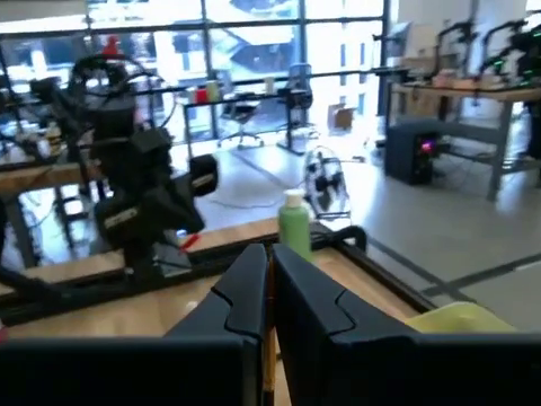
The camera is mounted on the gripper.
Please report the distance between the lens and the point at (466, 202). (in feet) 9.9 feet
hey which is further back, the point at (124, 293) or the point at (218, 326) The point at (124, 293)
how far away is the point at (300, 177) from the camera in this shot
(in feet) 12.0 feet
